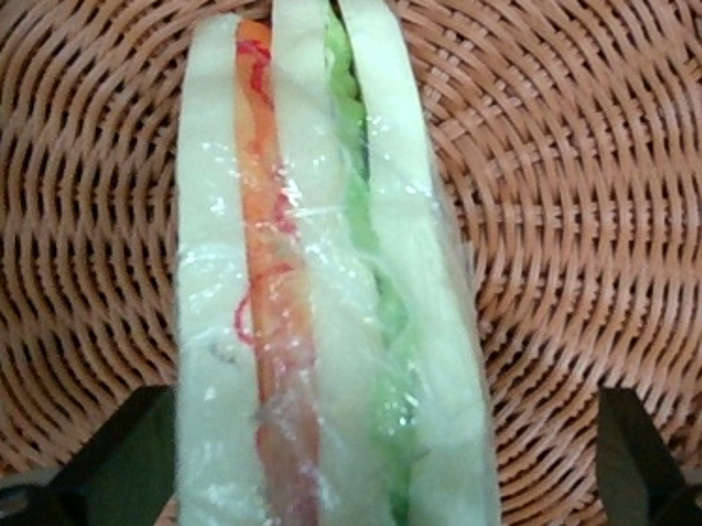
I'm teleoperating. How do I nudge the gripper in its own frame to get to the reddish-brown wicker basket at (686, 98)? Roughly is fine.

8 cm to the right; 7 cm up; 4 cm forward

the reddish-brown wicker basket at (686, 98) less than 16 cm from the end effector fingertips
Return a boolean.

true

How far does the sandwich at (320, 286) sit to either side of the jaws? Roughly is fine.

1 cm to the left

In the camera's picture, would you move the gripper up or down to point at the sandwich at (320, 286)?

up

